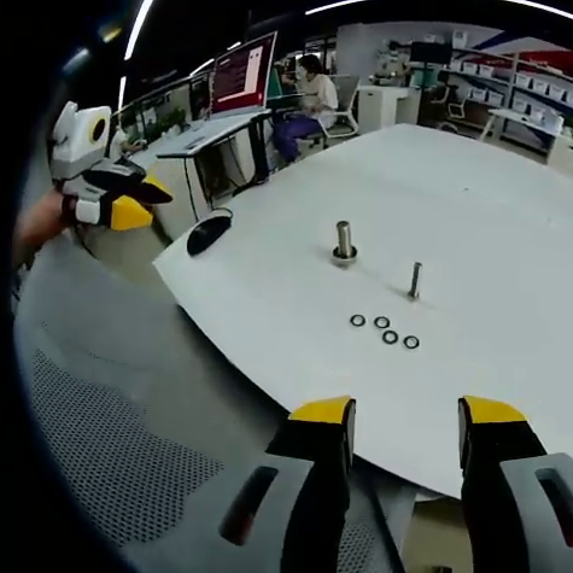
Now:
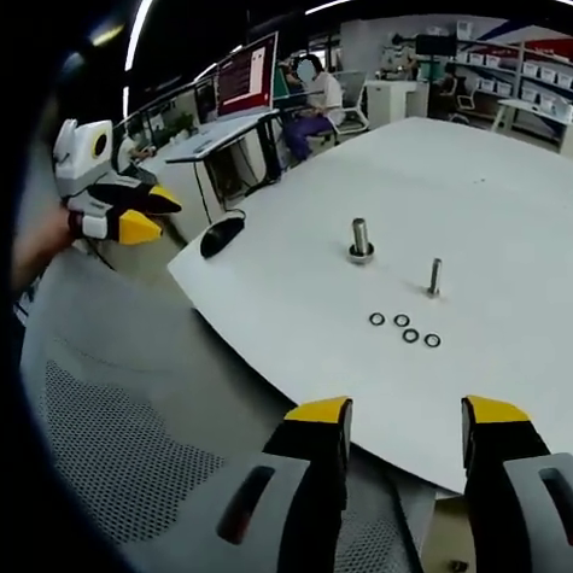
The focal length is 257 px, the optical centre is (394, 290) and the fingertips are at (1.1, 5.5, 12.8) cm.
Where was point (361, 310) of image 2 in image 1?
[342, 312]
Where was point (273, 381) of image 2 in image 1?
[256, 382]
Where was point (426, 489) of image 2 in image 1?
[406, 491]
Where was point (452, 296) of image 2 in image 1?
[433, 300]
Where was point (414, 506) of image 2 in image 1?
[394, 508]
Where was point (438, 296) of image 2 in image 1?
[418, 299]
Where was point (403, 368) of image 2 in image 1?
[384, 370]
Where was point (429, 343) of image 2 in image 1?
[408, 345]
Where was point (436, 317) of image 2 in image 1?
[416, 320]
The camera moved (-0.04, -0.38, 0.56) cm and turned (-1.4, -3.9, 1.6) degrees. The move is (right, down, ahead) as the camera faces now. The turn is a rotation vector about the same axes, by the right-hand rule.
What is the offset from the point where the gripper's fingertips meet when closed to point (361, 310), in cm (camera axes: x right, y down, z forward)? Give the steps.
Match in image 1: (342, 312)
Lens distortion: small
Without the rotation = (342, 312) rotated by (1.4, 3.9, -1.6) degrees = (361, 307)
Parallax in y = 307 − 310 = -3 px, too small to triangulate
Estimated depth ≈ 31.7 cm
Right of the camera ≈ -4.2 cm
Down from the camera ≈ 2.6 cm
From the fingertips = (right, down, depth) − fingertips = (-4.2, 2.6, 31.7) − (1.1, 5.5, 12.8) = (-5.3, -2.9, 18.9) cm
Between the fingers? no
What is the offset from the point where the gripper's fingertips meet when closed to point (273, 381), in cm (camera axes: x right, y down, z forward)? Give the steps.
Match in image 1: (256, 382)
Lens distortion: too large to triangulate
Estimated depth ≈ 25.4 cm
Right of the camera ≈ -13.8 cm
Down from the camera ≈ 10.4 cm
From the fingertips = (right, down, depth) − fingertips = (-13.8, 10.4, 25.4) − (1.1, 5.5, 12.8) = (-14.9, 4.9, 12.6) cm
Between the fingers? no
